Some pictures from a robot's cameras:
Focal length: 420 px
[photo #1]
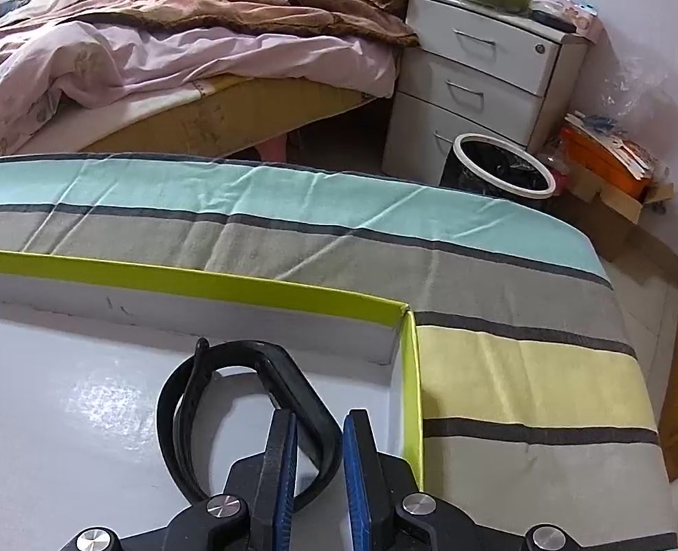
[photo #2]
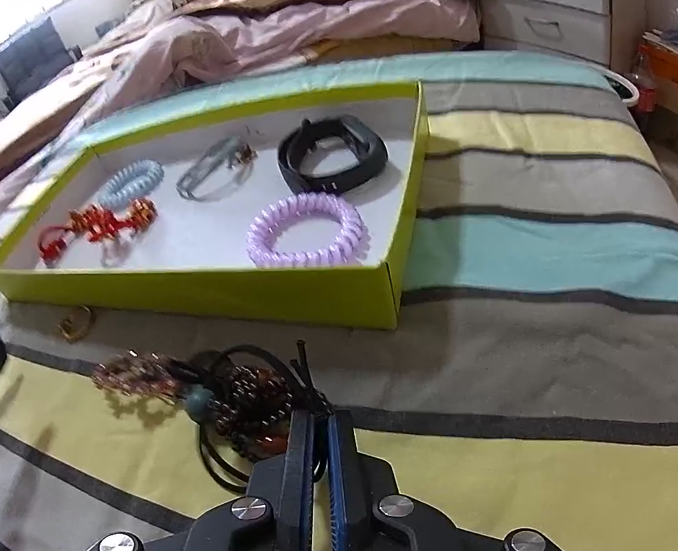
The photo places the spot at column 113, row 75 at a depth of 25.7 inches.
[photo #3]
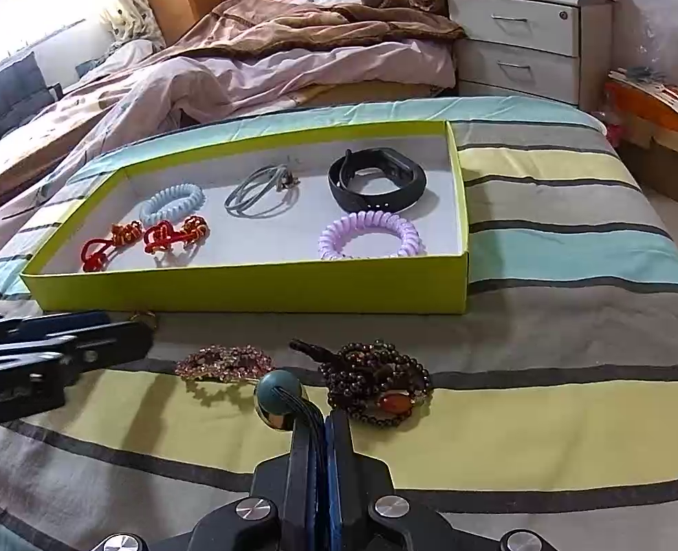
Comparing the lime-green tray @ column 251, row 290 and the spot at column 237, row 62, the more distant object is the spot at column 237, row 62.
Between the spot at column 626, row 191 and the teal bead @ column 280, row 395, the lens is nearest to the teal bead @ column 280, row 395.
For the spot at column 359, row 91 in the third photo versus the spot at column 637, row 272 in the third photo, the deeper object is the spot at column 359, row 91 in the third photo.
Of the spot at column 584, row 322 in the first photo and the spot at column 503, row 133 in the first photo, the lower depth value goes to the spot at column 584, row 322 in the first photo.
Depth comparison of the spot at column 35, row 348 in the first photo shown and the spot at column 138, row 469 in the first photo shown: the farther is the spot at column 35, row 348 in the first photo shown.
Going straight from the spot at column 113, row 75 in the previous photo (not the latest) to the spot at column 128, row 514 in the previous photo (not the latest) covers 31.0 inches.
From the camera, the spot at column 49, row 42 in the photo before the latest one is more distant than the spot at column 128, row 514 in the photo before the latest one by 68.2 inches.
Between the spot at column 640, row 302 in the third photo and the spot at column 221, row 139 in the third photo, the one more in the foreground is the spot at column 640, row 302 in the third photo.
